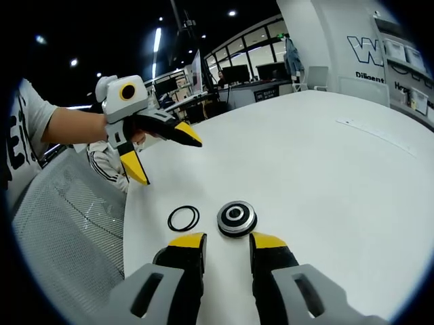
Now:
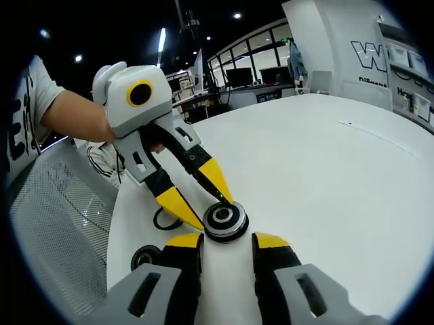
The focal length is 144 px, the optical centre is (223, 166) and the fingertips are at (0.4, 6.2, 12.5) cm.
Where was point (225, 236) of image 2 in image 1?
[237, 232]
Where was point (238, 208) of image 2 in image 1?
[248, 208]
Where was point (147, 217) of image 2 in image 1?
[161, 220]
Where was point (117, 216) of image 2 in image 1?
[131, 219]
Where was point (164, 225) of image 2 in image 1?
[179, 227]
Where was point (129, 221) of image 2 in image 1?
[144, 225]
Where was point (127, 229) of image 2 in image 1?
[143, 232]
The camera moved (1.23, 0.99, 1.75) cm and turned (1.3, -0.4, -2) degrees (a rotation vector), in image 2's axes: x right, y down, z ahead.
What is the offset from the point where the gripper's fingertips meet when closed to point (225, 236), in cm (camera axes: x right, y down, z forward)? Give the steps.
Match in image 1: (237, 232)
Lens distortion: too large to triangulate
Depth ~ 11.6 cm
Right of the camera ~ 0.2 cm
Down from the camera ~ 6.2 cm
Offset = (right, down, depth) - fingertips = (0.2, 6.2, 11.6) - (0.4, 6.2, 12.5) = (-0.2, 0.0, -0.9) cm
Between the fingers? yes
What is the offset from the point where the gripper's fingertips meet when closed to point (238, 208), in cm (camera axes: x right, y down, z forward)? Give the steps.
Match in image 1: (248, 208)
Lens distortion: small
Corrected for the turn = (248, 208) rotated by (-1.3, 0.4, 2) degrees = (248, 212)
Disparity in x = 248 - 238 = 10 px
Pixels from centre = 248 - 223 = 25 px
Depth = (focal length * move right - pixels from centre * move ahead) / disparity = (144 * 1.23 - 25 * 1.75) / 10 = (177.12 - 43.75) / 10 = 133.37 / 10 = 13.3 cm
Right of the camera ~ 1.4 cm
Down from the camera ~ 4.1 cm
Offset = (right, down, depth) - fingertips = (1.4, 4.1, 13.3) - (0.4, 6.2, 12.5) = (1.0, -2.1, 0.8) cm
Between the fingers? no
